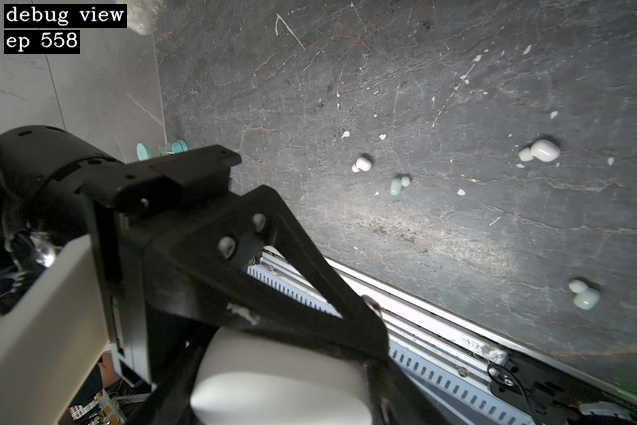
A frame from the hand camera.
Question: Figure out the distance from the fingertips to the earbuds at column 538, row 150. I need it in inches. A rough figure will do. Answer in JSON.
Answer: {"result_in": 12}

